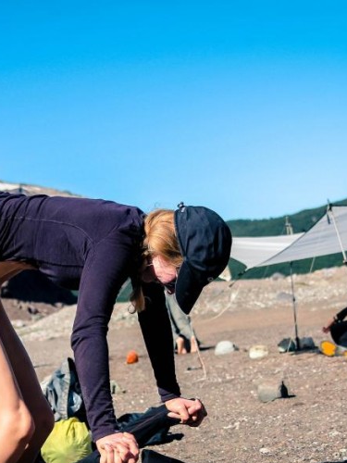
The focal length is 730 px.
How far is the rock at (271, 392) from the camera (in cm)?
760.2
